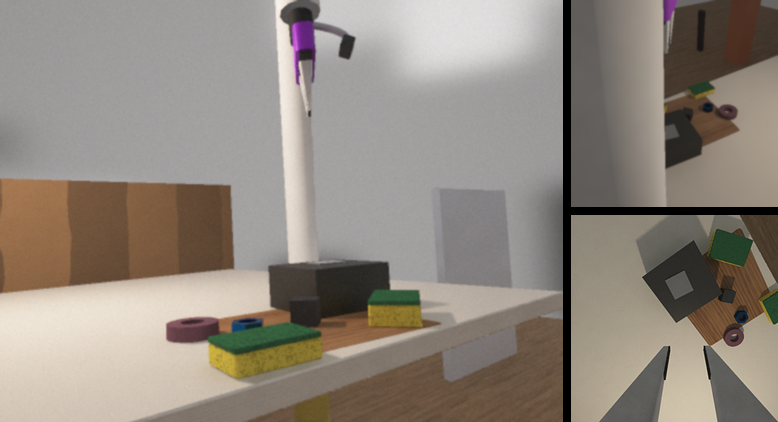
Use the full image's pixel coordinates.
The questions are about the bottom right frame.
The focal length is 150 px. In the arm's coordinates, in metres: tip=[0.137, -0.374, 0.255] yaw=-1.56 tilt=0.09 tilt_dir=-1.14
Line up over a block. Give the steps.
Block: pixel (727, 295)
Where the gripper would land: (677, 291)
Error right in the image ≈ 0.146 m
Error up in the image ≈ -0.024 m
Image right, in the arm's axes = (cos(yaw), sin(yaw)) = (cos(-1.56), sin(-1.56)) = (0.011, -1.000)
Image up, in the arm's axes = (-sin(yaw), cos(yaw)) = (1.000, 0.011)
Move = error right × image right + error up × image up = 0.146 × (0.011, -1.000) + (-0.024) × (1.000, 0.011) = (-0.022, -0.146) m
New position = tip + move = (0.137, -0.374) + (-0.022, -0.146) = (0.115, -0.520) m
Length of the move = √((-0.022)² + (-0.146)²) = 0.148 m
Lined up before moving (within 0.02 m)? 0.148 ≥ 0.02, so no
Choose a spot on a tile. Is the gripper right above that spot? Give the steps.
Tile: pixel (679, 285)
Where the gripper would land: (677, 291)
Error right in the image ≈ 0.005 m
Error up in the image ≈ 0.016 m
Image right, in the arm's axes = (cos(yaw), sin(yaw)) = (cos(-1.56), sin(-1.56)) = (0.011, -1.000)
Image up, in the arm's axes = (-sin(yaw), cos(yaw)) = (1.000, 0.011)
Move = error right × image right + error up × image up = 0.005 × (0.011, -1.000) + 0.016 × (1.000, 0.011) = (0.016, -0.005) m
New position = tip + move = (0.137, -0.374) + (0.016, -0.005) = (0.153, -0.379) m
Length of the move = √(0.016² + (-0.005)²) = 0.017 m
Lined up (within 0.02 m)? 0.017 < 0.02, so yes
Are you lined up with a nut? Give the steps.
Nut: pixel (743, 318)
Where the gripper would land: (677, 291)
Error right in the image ≈ 0.223 m
Error up in the image ≈ -0.106 m
Image right, in the arm's axes = (cos(yaw), sin(yaw)) = (cos(-1.56), sin(-1.56)) = (0.011, -1.000)
Image up, in the arm's axes = (-sin(yaw), cos(yaw)) = (1.000, 0.011)
Move = error right × image right + error up × image up = 0.223 × (0.011, -1.000) + (-0.106) × (1.000, 0.011) = (-0.104, -0.224) m
New position = tip + move = (0.137, -0.374) + (-0.104, -0.224) = (0.033, -0.598) m
Length of the move = √((-0.104)² + (-0.224)²) = 0.247 m
Lined up (within 0.02 m)? 0.247 ≥ 0.02, so no
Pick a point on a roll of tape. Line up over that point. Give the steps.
Roll of tape: pixel (735, 340)
Where the gripper would land: (677, 291)
Error right in the image ≈ 0.202 m
Error up in the image ≈ -0.190 m
Image right, in the arm's axes = (cos(yaw), sin(yaw)) = (cos(-1.56), sin(-1.56)) = (0.011, -1.000)
Image up, in the arm's axes = (-sin(yaw), cos(yaw)) = (1.000, 0.011)
Move = error right × image right + error up × image up = 0.202 × (0.011, -1.000) + (-0.190) × (1.000, 0.011) = (-0.188, -0.204) m
New position = tip + move = (0.137, -0.374) + (-0.188, -0.204) = (-0.051, -0.578) m
Length of the move = √((-0.188)² + (-0.204)²) = 0.277 m
Lined up before moving (within 0.02 m)? 0.277 ≥ 0.02, so no
